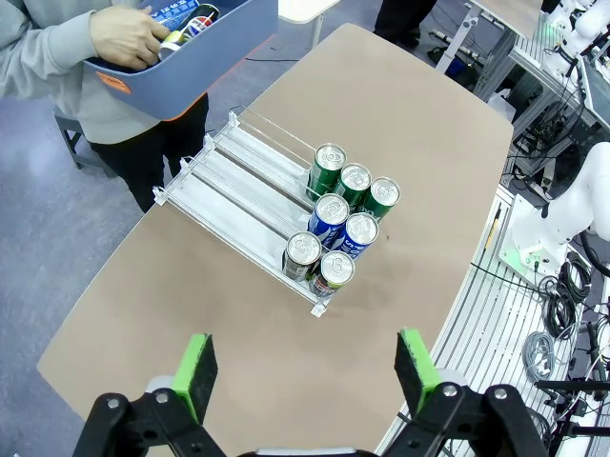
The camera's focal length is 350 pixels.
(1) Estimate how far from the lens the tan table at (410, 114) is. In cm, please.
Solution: 79.8 centimeters
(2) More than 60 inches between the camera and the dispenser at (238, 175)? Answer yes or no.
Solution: No
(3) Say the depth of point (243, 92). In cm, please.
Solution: 187.4 centimeters
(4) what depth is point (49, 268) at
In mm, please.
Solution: 1327 millimeters
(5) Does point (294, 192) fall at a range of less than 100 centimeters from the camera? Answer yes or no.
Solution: Yes
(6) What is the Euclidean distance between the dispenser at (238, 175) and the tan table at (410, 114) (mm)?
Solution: 454 millimeters
